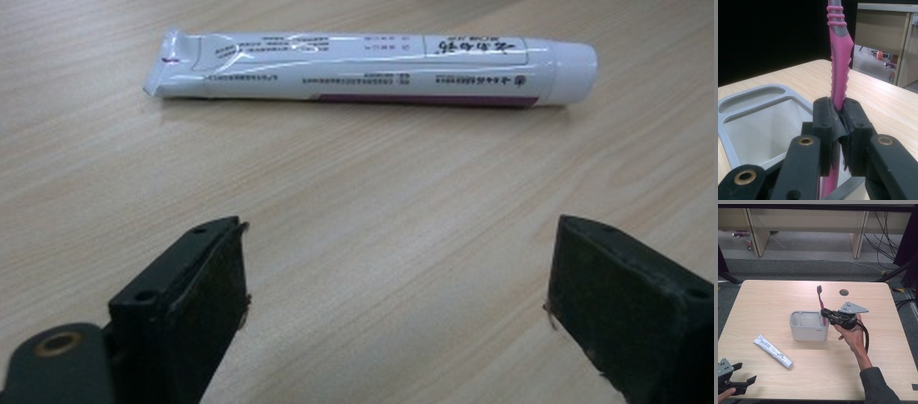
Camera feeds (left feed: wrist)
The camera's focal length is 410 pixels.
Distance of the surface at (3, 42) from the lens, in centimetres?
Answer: It's roughly 20.0 centimetres from the lens.
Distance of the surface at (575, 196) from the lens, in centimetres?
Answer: It's roughly 16.9 centimetres from the lens.
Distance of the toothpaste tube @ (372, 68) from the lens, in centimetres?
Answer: It's roughly 17.7 centimetres from the lens.
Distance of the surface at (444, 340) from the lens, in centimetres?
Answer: It's roughly 13.0 centimetres from the lens.
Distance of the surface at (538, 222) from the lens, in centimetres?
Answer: It's roughly 16.0 centimetres from the lens.
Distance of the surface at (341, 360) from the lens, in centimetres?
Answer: It's roughly 12.4 centimetres from the lens.
